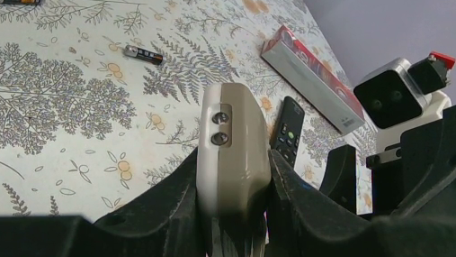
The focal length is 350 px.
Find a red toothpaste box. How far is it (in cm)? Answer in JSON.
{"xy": [296, 63], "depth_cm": 51.2}
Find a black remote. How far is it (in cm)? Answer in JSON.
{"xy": [286, 138], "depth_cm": 43.0}
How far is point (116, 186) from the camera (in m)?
0.262
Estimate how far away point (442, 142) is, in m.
0.186
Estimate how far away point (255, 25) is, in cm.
56.0
